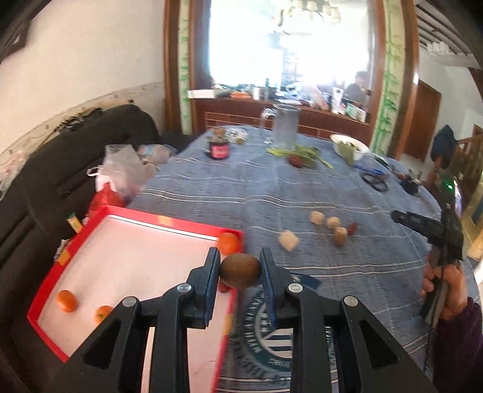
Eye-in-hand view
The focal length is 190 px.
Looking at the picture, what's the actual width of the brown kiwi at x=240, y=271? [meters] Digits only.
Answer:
0.024
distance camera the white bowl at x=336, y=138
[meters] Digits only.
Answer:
0.589
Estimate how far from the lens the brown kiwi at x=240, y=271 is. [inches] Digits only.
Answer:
4.1
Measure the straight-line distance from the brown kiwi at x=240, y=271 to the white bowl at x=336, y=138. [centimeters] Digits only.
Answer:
66.2
